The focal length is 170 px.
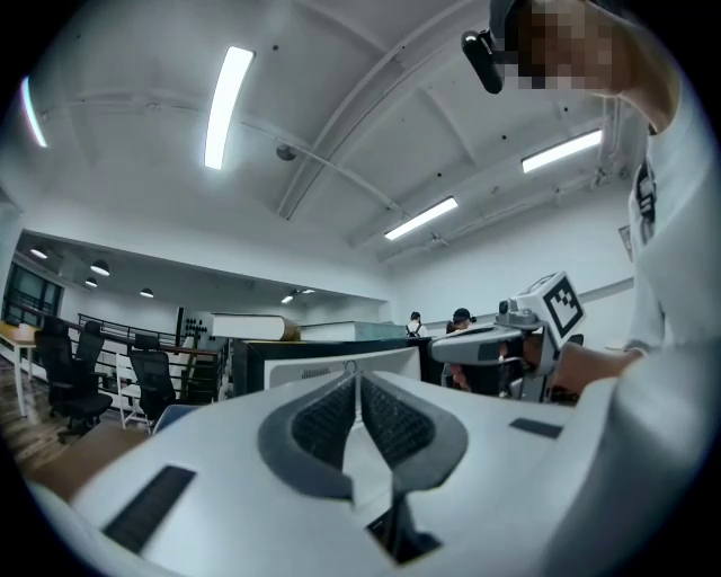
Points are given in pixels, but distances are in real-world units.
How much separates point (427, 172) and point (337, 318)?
11.242 ft

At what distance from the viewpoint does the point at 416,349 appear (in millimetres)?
420

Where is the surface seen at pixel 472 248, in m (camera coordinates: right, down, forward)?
(2.265, -0.769, 2.982)

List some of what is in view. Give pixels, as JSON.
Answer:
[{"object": "shelf", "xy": [294, 369]}]

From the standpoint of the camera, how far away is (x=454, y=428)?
4.3 centimetres

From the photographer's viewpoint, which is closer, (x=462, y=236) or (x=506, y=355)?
(x=506, y=355)

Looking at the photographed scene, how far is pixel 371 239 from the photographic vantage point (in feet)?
11.146

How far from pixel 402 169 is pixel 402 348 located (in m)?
2.619

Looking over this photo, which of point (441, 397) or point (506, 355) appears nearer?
point (441, 397)

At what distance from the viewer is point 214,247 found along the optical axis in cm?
203.8

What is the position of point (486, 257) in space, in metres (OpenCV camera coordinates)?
(2.439, -0.567, 2.797)

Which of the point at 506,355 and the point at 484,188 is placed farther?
the point at 484,188

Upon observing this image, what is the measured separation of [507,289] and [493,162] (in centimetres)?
211.0

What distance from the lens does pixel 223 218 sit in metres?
2.131

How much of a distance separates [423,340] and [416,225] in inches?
95.15

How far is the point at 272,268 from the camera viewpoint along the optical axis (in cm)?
259.8

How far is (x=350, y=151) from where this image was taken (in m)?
1.755

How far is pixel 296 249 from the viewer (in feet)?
9.596
